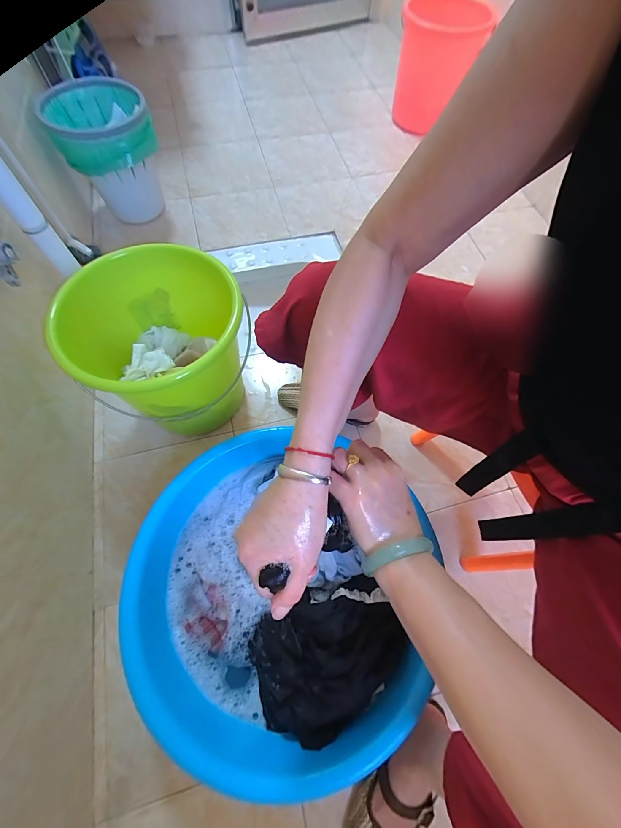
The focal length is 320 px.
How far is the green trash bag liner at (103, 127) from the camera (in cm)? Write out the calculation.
Edges: (37, 118), (151, 118)
Real size ≈ 30.3 cm
Apparent size = 151 − 37 = 114 px
Depth = focal length × real size / apparent size = 320 × 30.3 / 114 = 85.1 cm
